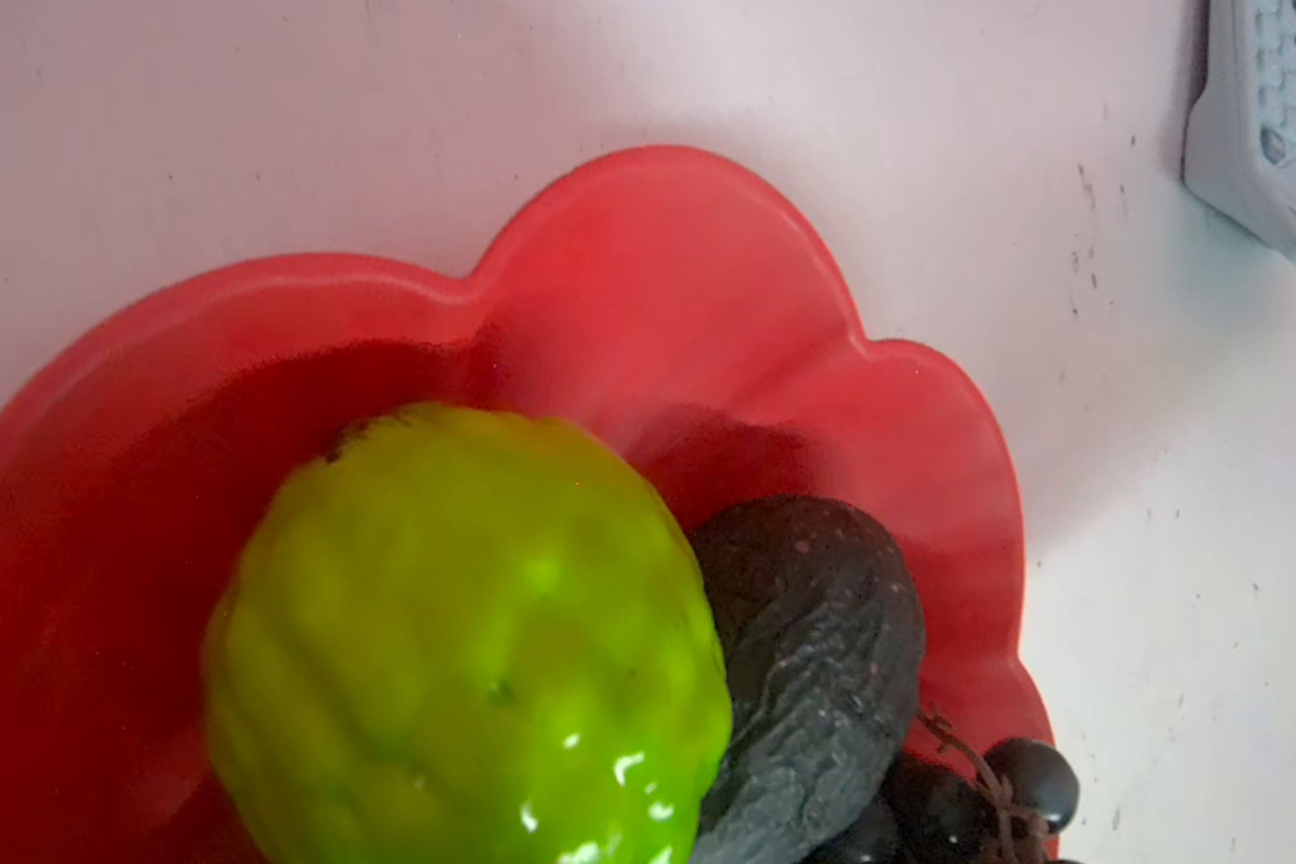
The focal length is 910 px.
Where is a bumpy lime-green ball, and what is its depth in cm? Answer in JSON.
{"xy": [469, 717], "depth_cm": 10.3}
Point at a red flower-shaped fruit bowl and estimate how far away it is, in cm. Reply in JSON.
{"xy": [649, 311], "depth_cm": 15.9}
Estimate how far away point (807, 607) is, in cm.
16.7
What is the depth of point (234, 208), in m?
0.151
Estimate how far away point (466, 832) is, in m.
0.102
